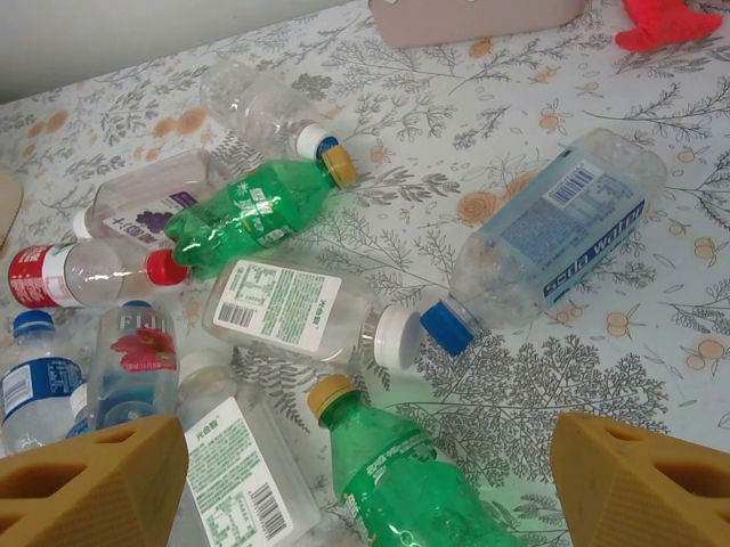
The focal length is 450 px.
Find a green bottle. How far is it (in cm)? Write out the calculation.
Position in the image: (412, 498)
Endpoints: (356, 519), (436, 451)
Apparent size = √((436 − 356)² + (519 − 451)²) = 105 px
Real size ≈ 5.2 cm
Depth = focal length × real size ÷ apparent size = 450 × 5.2 ÷ 105 = 22.3 cm
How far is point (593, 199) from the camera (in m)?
0.249
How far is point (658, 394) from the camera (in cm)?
24.6
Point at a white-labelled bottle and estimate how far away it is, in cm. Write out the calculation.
Position in the image: (92, 272)
Endpoints: (9, 278), (186, 268)
Apparent size = √((186 − 9)² + (278 − 268)²) = 177 px
Real size ≈ 15.9 cm
Depth = focal length × real size ÷ apparent size = 450 × 15.9 ÷ 177 = 40.4 cm
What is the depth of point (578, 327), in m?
0.275
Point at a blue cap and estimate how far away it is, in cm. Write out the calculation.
Position in the image: (445, 325)
Endpoints: (428, 310), (465, 347)
Apparent size = √((465 − 428)² + (347 − 310)²) = 52 px
Real size ≈ 3.1 cm
Depth = focal length × real size ÷ apparent size = 450 × 3.1 ÷ 52 = 26.8 cm
